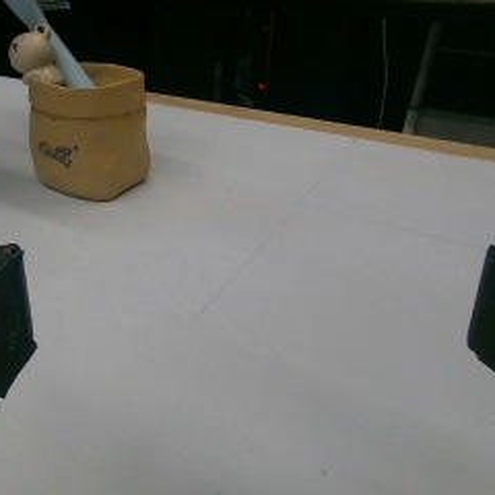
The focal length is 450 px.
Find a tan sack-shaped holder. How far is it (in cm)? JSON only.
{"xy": [85, 128], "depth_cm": 28.1}
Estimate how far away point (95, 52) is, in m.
1.44
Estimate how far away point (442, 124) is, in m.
1.50
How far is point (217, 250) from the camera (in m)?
0.26
